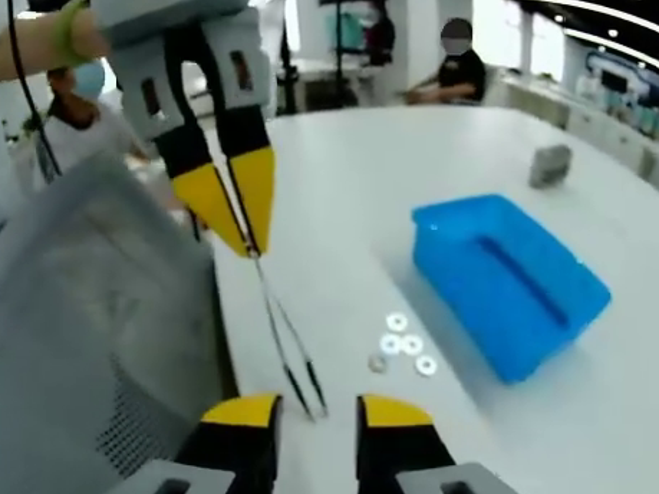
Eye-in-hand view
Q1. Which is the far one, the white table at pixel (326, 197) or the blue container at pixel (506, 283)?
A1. white table

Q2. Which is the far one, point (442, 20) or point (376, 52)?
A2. point (442, 20)

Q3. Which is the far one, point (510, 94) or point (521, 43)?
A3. point (521, 43)

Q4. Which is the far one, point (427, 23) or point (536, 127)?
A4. point (427, 23)

